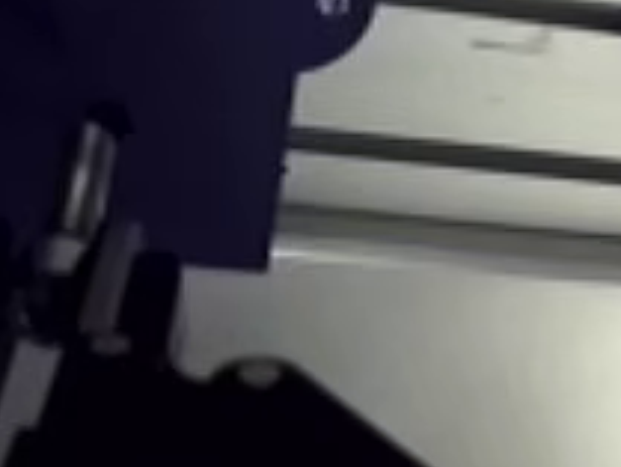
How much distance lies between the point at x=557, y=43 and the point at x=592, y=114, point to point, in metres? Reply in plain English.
The distance of the point at x=557, y=43 from the point at x=592, y=114 is about 0.03 m.
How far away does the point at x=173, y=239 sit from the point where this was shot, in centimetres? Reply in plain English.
From where the picture was taken, the point at x=173, y=239 is about 25 cm away.
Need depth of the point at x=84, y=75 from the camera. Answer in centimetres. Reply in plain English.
The estimated depth of the point at x=84, y=75 from the camera is 22 cm.
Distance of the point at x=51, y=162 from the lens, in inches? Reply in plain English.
The point at x=51, y=162 is at a depth of 9 in.
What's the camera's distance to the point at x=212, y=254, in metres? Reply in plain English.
In camera coordinates, the point at x=212, y=254 has a depth of 0.25 m.
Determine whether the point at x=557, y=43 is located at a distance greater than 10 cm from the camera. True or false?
true
